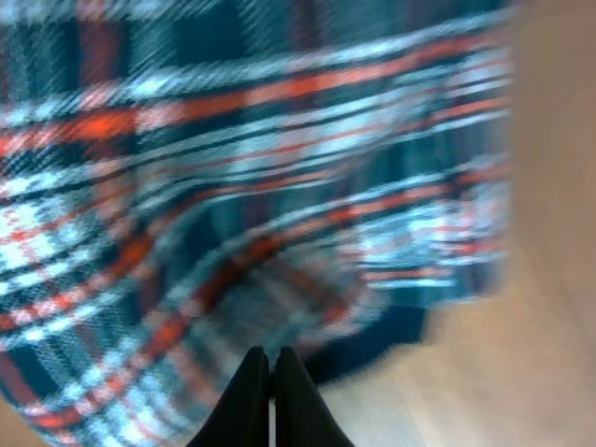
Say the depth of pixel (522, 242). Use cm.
26.9 cm.
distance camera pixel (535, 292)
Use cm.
27.5 cm.
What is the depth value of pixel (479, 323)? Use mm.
274 mm.
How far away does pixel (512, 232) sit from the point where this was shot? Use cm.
26.7 cm.
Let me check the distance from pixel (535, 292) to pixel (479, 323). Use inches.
1.7 in.
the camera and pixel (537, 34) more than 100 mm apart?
Yep.
